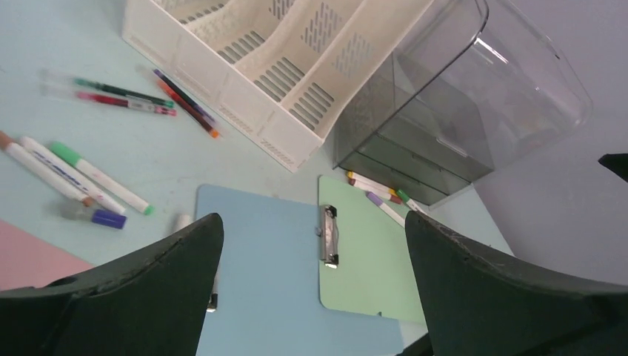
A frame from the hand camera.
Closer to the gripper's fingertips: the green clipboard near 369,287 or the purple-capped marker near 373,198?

the green clipboard

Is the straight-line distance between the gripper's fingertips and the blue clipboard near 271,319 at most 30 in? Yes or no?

yes

